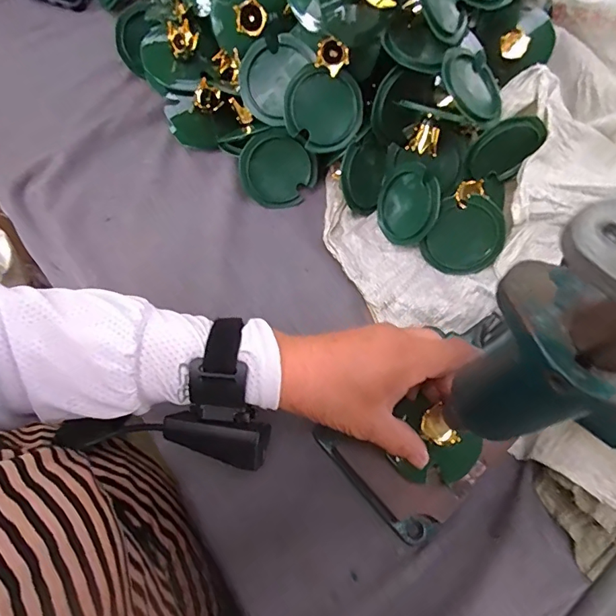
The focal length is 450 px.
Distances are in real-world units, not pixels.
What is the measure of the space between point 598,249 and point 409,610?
1.062 feet

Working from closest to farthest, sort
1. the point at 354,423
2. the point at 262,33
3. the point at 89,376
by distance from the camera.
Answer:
the point at 89,376, the point at 354,423, the point at 262,33

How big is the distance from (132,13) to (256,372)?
17.37 inches

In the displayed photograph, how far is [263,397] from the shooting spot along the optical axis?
281 millimetres

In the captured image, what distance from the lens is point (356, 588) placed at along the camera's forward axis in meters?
0.335

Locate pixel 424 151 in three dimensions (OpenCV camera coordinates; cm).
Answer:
(10.7, -14.5, 41.7)

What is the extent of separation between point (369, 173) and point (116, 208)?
0.257 m

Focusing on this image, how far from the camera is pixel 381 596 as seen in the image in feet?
1.093

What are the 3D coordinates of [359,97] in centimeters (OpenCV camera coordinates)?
(4.7, -19.4, 41.5)

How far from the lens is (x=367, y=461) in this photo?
34.0cm

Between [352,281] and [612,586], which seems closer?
[612,586]

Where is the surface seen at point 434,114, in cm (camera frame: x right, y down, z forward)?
(11.3, -17.3, 40.3)

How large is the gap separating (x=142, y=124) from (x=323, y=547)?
18.31 inches

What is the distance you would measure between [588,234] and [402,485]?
0.880ft

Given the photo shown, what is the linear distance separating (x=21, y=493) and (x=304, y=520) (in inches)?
8.23

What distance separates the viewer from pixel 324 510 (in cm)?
36.0

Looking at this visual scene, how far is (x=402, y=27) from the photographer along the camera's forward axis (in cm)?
41.8

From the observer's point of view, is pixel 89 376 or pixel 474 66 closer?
pixel 89 376

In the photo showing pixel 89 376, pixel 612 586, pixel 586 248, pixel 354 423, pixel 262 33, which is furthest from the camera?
pixel 262 33

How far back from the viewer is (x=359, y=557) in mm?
343

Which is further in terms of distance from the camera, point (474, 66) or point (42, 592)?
point (474, 66)

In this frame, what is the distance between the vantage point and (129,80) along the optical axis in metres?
0.518

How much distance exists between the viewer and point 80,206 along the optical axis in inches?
17.92
